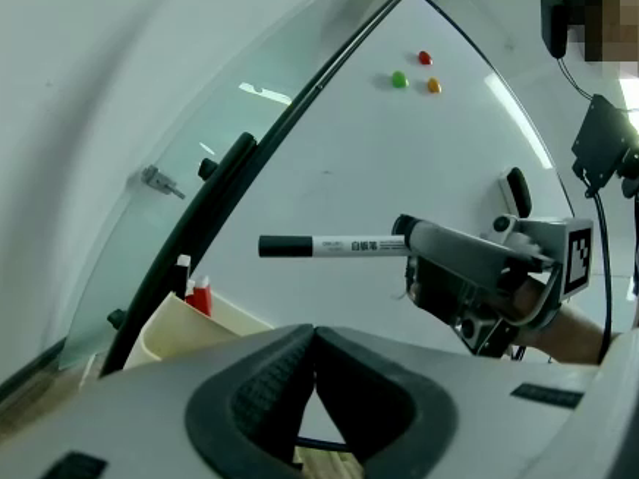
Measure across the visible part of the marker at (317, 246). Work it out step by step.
Physical span ≈ 9.8 cm
Opposite edges: (258, 247), (405, 245)
Span in pixels = √((405 − 258)² + (247 − 245)²) = 147 px
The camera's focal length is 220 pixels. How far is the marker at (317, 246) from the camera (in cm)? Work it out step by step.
Depth = focal length × physical span / span in pixels = 220 × 9.8 / 147 = 14.7 cm
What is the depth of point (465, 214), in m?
0.330
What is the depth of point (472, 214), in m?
0.335
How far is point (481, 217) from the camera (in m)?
0.343
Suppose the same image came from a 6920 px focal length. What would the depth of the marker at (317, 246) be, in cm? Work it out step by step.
Depth = focal length × physical span / span in pixels = 6920 × 9.8 / 147 = 461.3 cm
